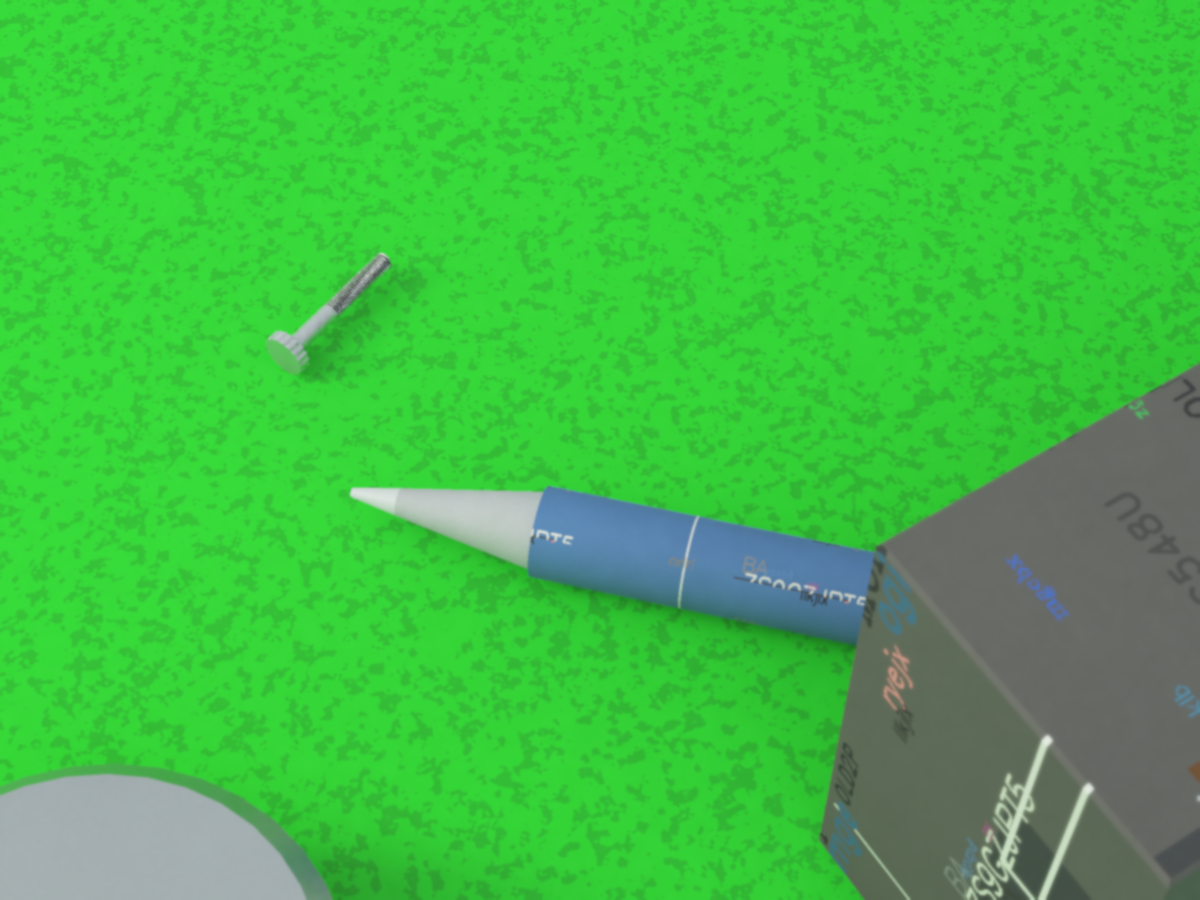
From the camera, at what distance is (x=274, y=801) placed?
0.392 metres

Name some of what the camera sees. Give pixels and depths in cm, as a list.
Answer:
- marker [652,554]: 40.3 cm

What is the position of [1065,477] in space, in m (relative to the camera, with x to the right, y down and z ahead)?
(0.067, 0.004, 0.315)

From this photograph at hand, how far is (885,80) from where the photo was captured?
0.498 meters

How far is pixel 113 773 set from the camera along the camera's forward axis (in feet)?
1.169

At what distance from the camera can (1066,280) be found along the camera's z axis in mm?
463

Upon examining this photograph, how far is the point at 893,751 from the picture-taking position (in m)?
0.338

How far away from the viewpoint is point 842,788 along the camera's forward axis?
36.4 centimetres

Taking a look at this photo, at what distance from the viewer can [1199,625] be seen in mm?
300

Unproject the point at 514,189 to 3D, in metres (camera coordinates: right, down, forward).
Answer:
(-0.019, -0.057, 0.478)

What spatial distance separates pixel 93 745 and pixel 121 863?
5.5 centimetres

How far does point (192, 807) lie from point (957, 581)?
13.2 centimetres

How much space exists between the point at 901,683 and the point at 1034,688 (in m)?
0.032

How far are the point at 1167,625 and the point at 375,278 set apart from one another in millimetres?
209

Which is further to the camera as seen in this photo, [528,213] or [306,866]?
[528,213]

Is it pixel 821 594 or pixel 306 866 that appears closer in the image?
pixel 306 866

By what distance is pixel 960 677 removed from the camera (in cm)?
30.4

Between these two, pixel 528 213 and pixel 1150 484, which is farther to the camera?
pixel 528 213
